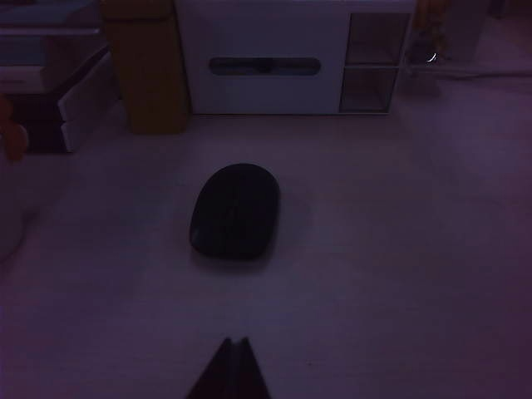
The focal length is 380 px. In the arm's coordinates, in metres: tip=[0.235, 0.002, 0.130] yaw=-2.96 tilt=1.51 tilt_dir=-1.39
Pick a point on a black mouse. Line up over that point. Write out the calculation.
Black mouse: pixel (234, 210)
Where the gripper would land: below the picture
Error right in the picture ≈ -0.022 m
Error up in the picture ≈ 0.160 m
Picture right, in the arm's axes = (cos(yaw), sin(yaw)) = (cos(-2.96), sin(-2.96)) = (-0.984, -0.181)
Picture up, in the arm's axes = (-sin(yaw), cos(yaw)) = (0.181, -0.984)
Move = error right * picture right + error up * picture up = -0.022 * (-0.984, -0.181) + 0.160 * (0.181, -0.984) = (0.051, -0.153) m
New position = tip + move = (0.235, 0.002) + (0.051, -0.153) = (0.286, -0.151) m
Length of the move = sqrt(0.051^2 + (-0.153)^2) = 0.161 m
Lined up before the move (within 0.02 m)? 0.161 >= 0.02, so no
